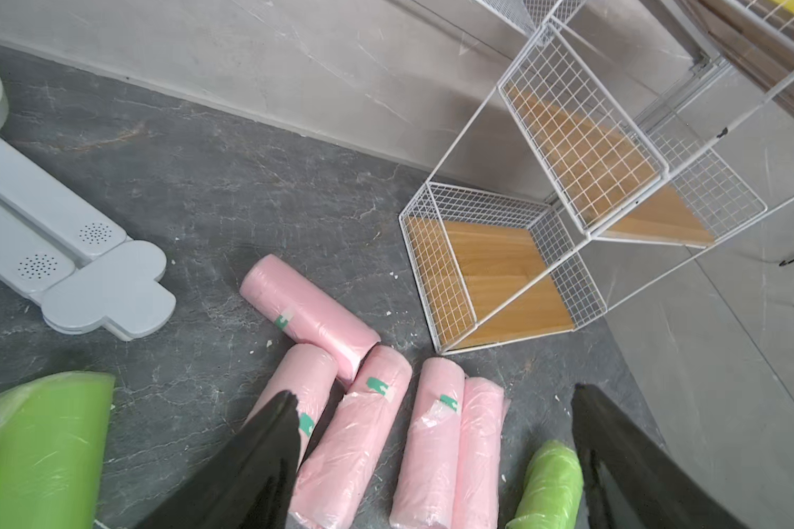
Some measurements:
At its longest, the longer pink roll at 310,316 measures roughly 128 mm.
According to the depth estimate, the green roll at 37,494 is 191 mm from the camera.
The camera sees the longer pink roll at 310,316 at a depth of 328 mm.
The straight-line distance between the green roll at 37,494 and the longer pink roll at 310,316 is 177 mm.
